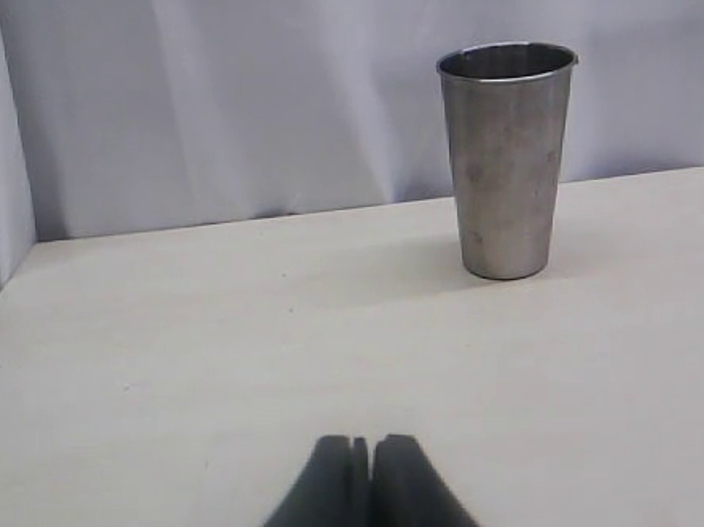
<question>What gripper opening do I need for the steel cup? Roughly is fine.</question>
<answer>72 mm</answer>
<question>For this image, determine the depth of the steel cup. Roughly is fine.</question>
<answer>494 mm</answer>
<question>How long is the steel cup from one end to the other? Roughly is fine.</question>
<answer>159 mm</answer>
